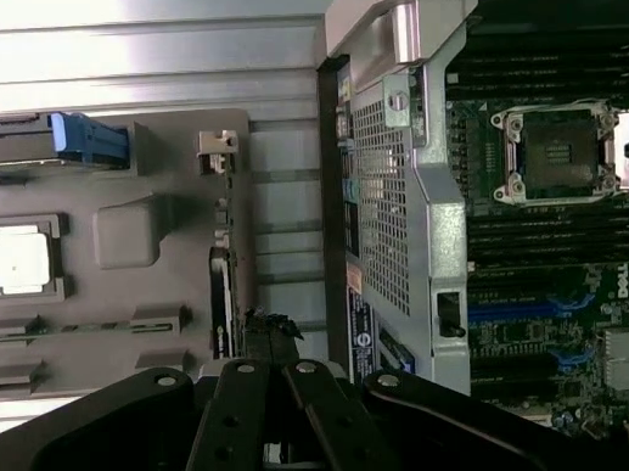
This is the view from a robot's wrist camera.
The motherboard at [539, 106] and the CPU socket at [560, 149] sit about 36mm from each other.
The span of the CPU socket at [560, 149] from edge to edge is 82mm.
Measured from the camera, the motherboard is 356mm away.
